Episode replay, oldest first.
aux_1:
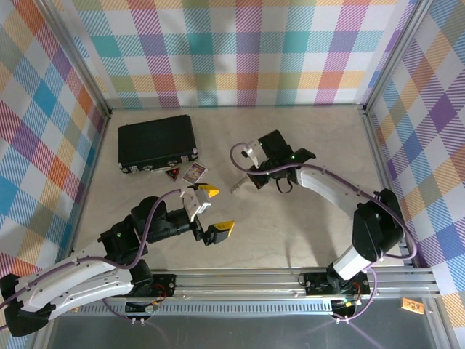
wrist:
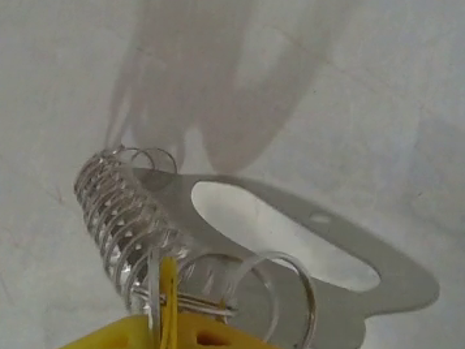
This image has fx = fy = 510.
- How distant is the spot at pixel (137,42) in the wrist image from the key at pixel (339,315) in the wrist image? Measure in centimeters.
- 15.2 centimetres
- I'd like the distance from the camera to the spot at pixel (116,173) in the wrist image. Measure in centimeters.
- 22.6 centimetres
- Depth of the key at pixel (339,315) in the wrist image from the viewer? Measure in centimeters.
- 22.6 centimetres
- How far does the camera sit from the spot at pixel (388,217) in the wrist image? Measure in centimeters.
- 23.2 centimetres
